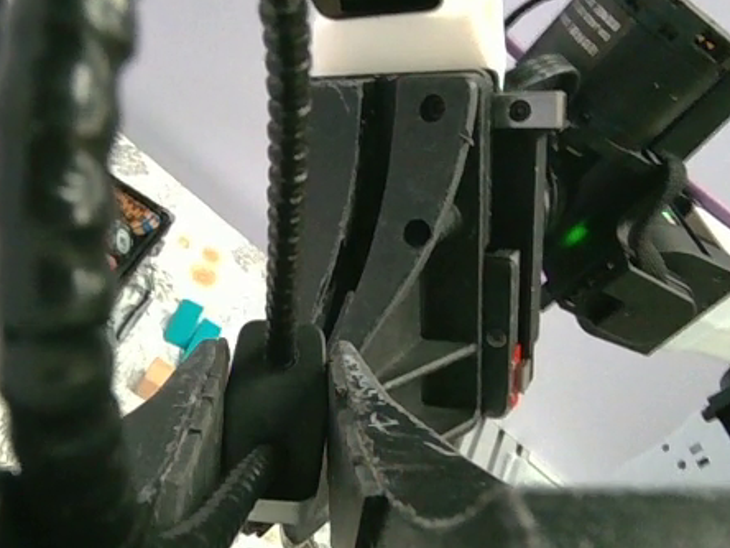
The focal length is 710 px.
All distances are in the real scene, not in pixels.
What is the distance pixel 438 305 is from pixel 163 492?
0.143 meters

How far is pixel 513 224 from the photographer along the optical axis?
214mm

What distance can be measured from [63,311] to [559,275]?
0.906ft

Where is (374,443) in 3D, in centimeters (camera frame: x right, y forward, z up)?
(0.1, 9.0, -2.1)

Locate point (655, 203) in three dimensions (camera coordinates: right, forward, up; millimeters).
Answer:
(109, 281, 27)

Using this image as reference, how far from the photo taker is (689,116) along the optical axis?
0.266m

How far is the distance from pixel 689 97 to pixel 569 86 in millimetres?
42

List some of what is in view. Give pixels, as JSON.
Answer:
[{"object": "ribbed black cable", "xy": [51, 193]}]

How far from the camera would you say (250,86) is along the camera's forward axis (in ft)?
2.847

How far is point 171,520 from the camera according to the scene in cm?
4.1

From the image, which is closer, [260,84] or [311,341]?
[311,341]

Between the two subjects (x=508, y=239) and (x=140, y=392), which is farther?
(x=140, y=392)

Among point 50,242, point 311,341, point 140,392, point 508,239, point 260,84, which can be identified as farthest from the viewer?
point 260,84

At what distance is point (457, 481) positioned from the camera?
0.212ft

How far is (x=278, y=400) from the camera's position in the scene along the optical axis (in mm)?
125

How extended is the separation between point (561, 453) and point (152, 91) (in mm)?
713

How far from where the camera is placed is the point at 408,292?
18.3 centimetres

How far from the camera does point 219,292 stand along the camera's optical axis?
82.6 centimetres
